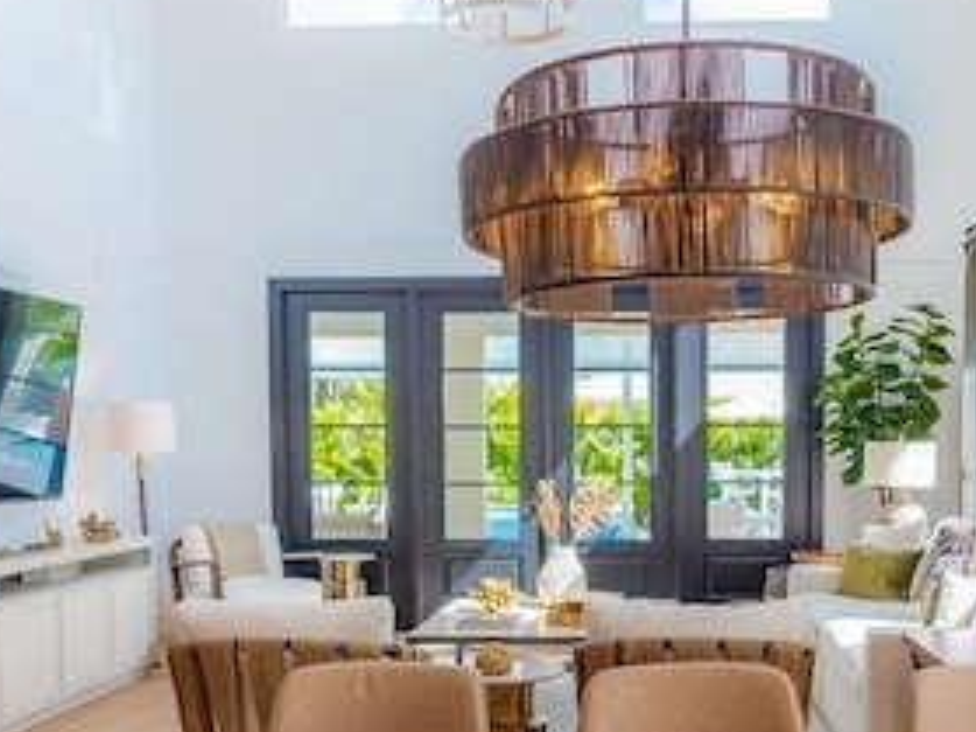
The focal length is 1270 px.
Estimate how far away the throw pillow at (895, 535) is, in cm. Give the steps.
Edge pixels: (860, 537), (928, 535)
True span ≈ 37.3 cm
Span in pixels = √((928 - 860)² + (537 - 535)²) = 68 px
Depth = focal length · true span / span in pixels = 1270 · 37.3 / 68 = 696.6 cm
